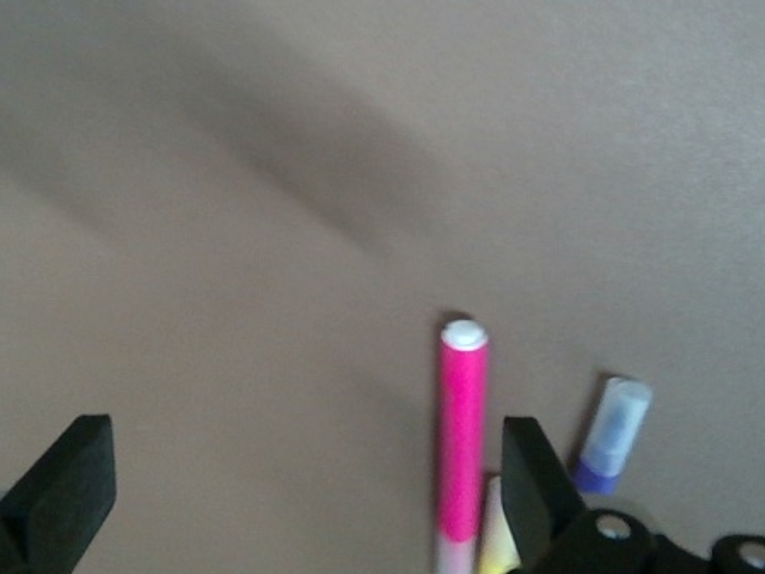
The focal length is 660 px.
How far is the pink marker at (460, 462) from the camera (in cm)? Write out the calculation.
Actual size ≈ 1.7 cm
Opposite edges: (437, 462), (482, 462)
Size in the image = 482 - 437 = 45 px
Distance = focal length · actual size / size in the image = 660 · 1.7 / 45 = 24.9 cm
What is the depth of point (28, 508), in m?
0.115
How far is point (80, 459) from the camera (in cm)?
13.3
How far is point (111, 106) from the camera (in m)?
0.233
